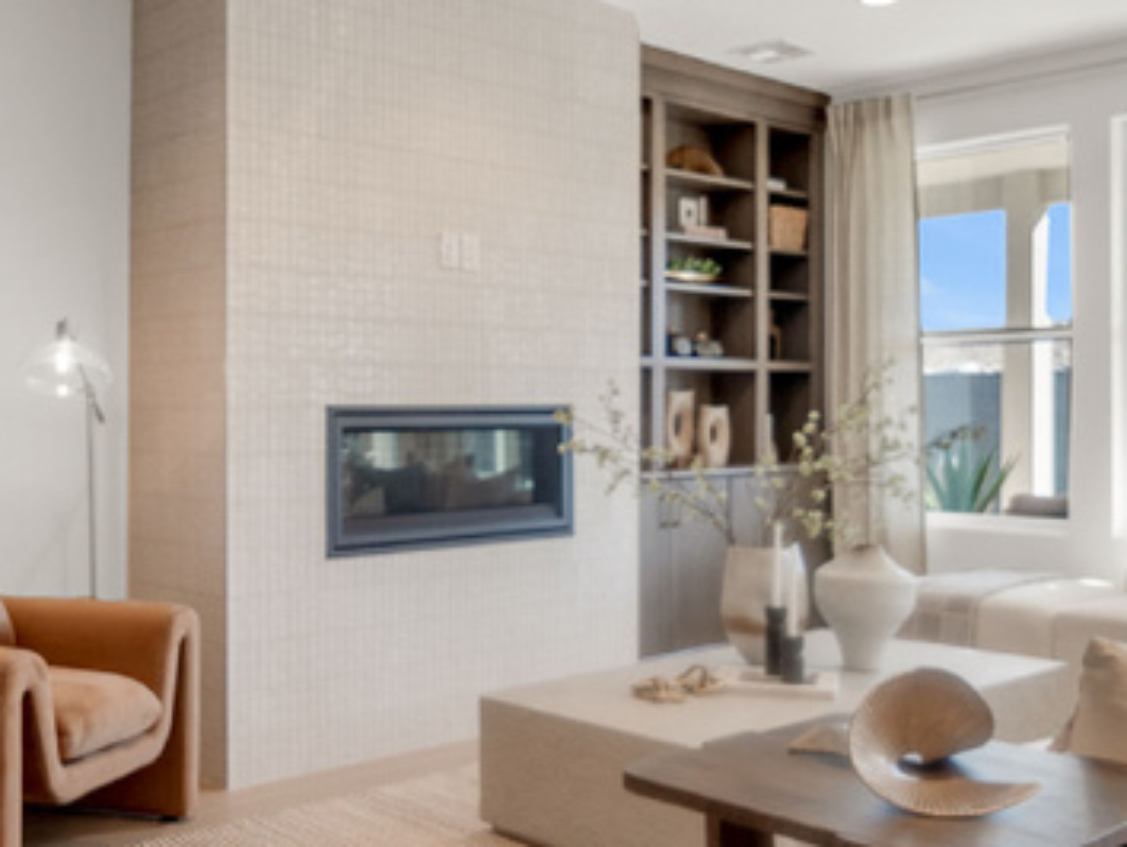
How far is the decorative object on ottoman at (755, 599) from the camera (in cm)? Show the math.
Edges: (760, 545), (760, 669)
Actual size ≈ 35.3 cm
Apparent size = 669 − 545 = 124 px
Focal length ≈ 1390 px
Distance from the camera = focal length × actual size / apparent size = 1390 × 35.3 / 124 = 395.7 cm
